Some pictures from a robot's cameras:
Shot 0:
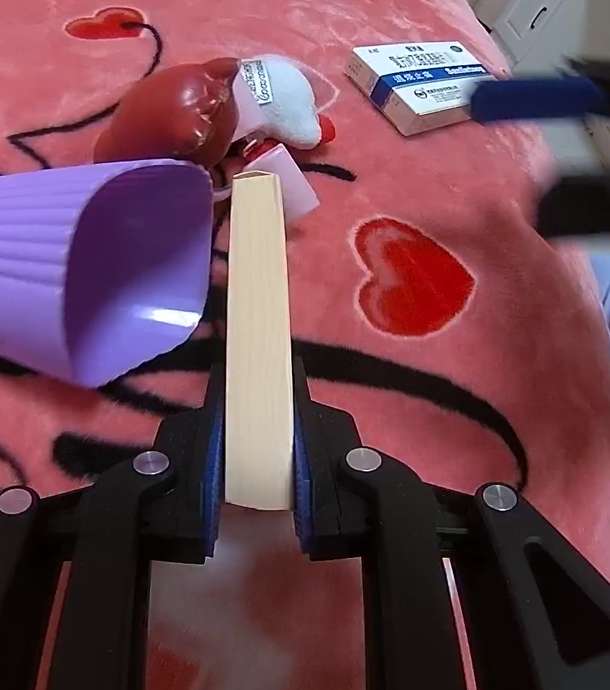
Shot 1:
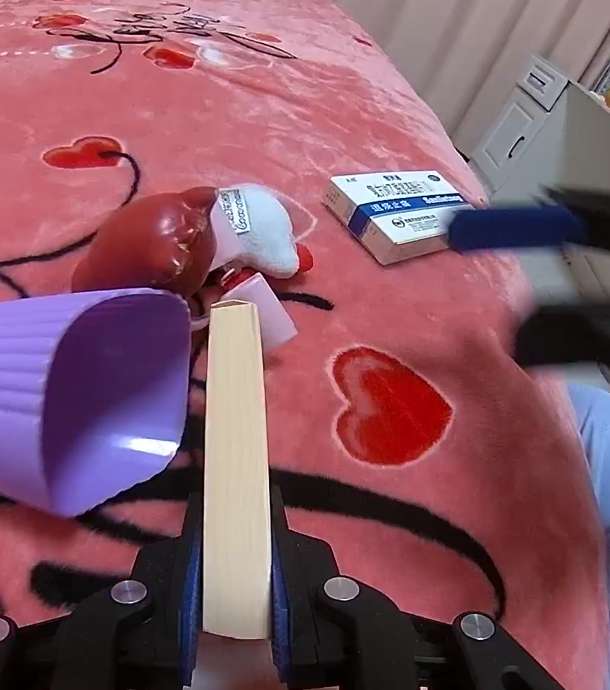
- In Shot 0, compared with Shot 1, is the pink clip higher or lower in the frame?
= higher
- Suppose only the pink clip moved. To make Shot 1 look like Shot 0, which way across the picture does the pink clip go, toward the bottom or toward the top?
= toward the top
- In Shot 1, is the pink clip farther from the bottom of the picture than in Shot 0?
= no
